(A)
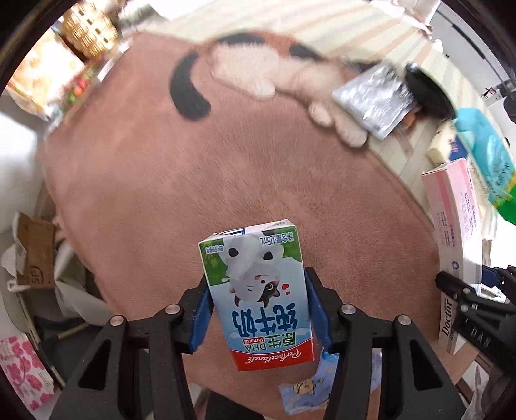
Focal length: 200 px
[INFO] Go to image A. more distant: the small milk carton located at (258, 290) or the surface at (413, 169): the surface at (413, 169)
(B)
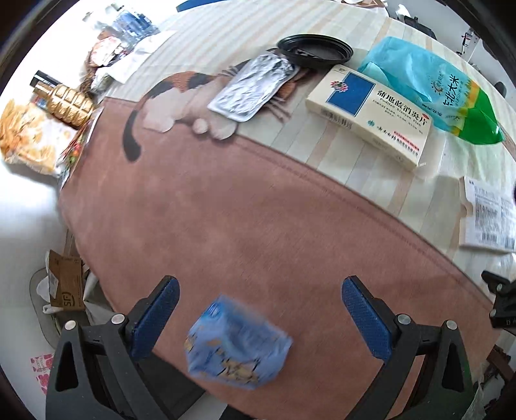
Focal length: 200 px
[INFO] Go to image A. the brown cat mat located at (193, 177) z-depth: 15.8 centimetres
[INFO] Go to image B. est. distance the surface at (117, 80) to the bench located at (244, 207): 50.3 centimetres
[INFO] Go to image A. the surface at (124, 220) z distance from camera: 16.1 centimetres
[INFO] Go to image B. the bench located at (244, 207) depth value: 18.1 centimetres
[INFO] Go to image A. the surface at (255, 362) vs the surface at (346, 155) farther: the surface at (346, 155)
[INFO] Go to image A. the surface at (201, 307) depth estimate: 7.9 centimetres
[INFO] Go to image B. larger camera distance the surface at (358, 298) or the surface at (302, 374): the surface at (302, 374)
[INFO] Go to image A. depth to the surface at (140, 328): 6.3 centimetres
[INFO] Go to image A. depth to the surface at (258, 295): 8.9 centimetres
